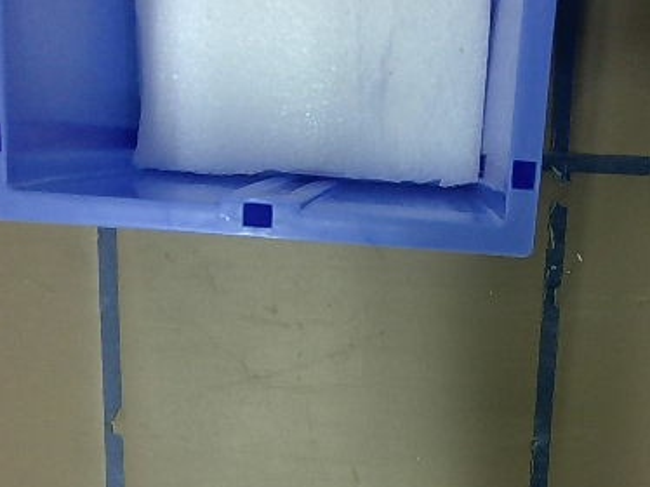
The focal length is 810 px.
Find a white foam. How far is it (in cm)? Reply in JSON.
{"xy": [313, 18], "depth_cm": 37.8}
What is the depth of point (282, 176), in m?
0.396
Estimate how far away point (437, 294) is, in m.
0.438
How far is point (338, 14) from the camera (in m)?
0.378
